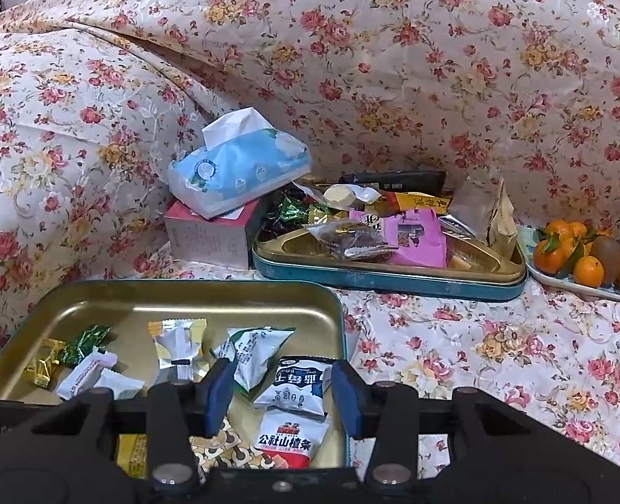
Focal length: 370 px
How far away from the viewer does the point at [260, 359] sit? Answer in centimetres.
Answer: 27.0
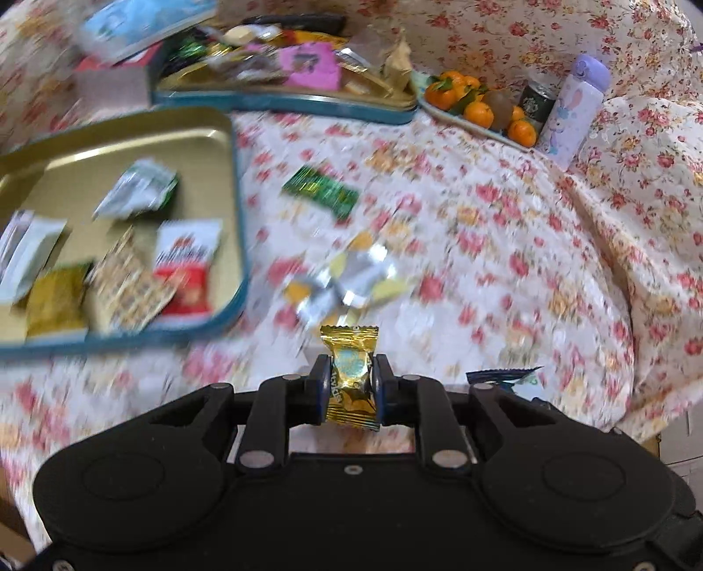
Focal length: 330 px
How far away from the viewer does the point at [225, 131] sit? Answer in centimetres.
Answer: 25.3
